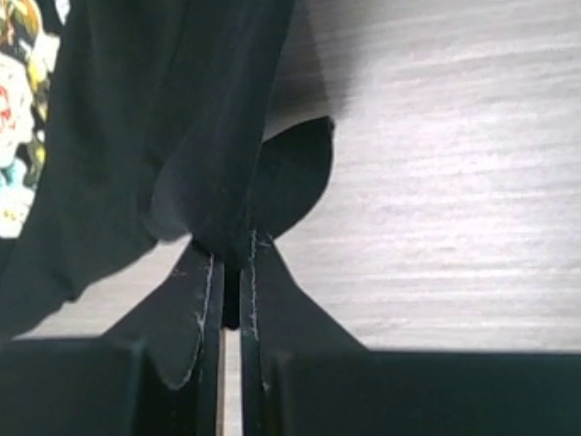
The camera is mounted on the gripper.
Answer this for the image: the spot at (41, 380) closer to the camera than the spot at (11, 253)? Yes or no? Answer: Yes
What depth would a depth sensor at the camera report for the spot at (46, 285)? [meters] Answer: 0.392
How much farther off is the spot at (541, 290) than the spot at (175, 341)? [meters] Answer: 0.239
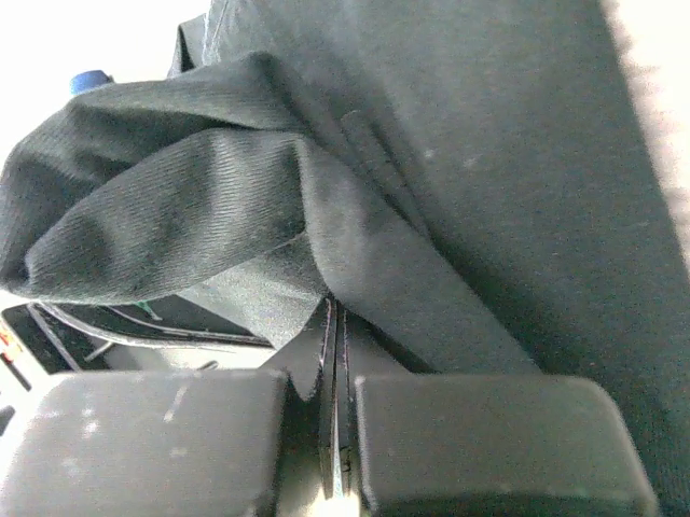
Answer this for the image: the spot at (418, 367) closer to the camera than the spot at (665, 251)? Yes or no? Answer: No
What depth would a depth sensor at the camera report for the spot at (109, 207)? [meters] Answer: 0.106
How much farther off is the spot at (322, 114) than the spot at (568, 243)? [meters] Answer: 0.033
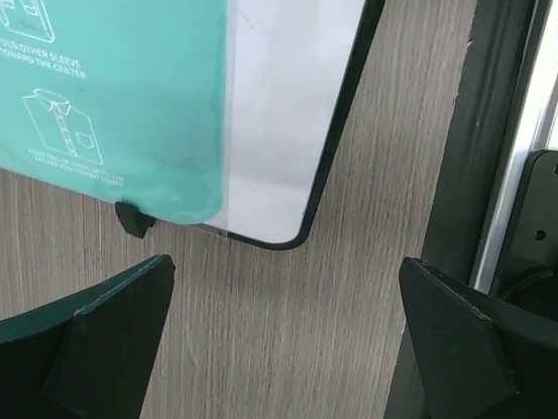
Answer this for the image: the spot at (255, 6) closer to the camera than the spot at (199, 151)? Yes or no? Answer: Yes
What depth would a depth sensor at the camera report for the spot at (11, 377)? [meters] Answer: 0.066
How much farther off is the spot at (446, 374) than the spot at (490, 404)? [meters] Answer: 0.024
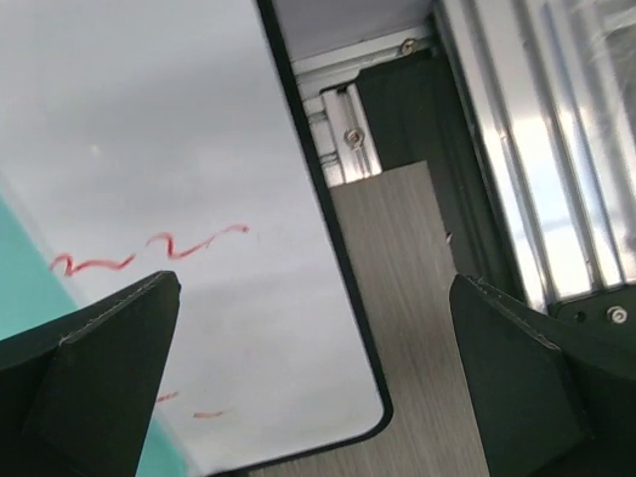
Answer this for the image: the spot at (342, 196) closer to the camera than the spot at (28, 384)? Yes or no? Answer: No
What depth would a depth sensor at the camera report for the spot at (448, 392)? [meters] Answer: 0.300
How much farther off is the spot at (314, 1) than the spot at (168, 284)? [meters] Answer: 0.141
